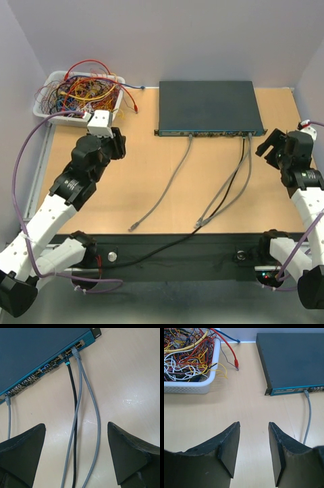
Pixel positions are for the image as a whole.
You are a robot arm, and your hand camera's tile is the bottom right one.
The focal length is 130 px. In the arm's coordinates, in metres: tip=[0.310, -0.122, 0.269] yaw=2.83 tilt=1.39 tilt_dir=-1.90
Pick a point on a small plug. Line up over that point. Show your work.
Small plug: at (236, 364)
Where the gripper would land: (245, 458)
Gap right in the image ≈ -0.051 m
Gap up in the image ≈ 0.324 m
Image right, in the arm's axes = (cos(yaw), sin(yaw)) = (cos(2.83), sin(2.83)) = (-0.952, 0.307)
Image up, in the arm's axes = (-sin(yaw), cos(yaw)) = (-0.307, -0.952)
Move = gap right × image right + gap up × image up = -0.051 × (-0.952, 0.307) + 0.324 × (-0.307, -0.952) = (-0.051, -0.324) m
New position = tip + move = (0.310, -0.122) + (-0.051, -0.324) = (0.259, -0.446) m
Distance to move = √((-0.051)² + (-0.324)²) = 0.328 m
Lined up before the move (within 0.02 m)? 0.328 ≥ 0.02, so no
